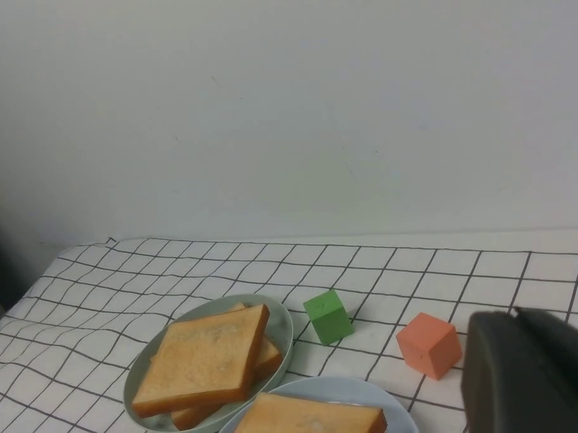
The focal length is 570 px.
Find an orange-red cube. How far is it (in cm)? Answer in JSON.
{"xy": [427, 337], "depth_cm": 48.0}
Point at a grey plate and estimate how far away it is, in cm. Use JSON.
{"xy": [278, 326], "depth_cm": 61.3}
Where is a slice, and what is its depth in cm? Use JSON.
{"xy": [278, 415], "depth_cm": 46.1}
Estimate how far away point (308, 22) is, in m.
0.576
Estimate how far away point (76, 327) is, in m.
0.781
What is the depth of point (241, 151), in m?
0.721
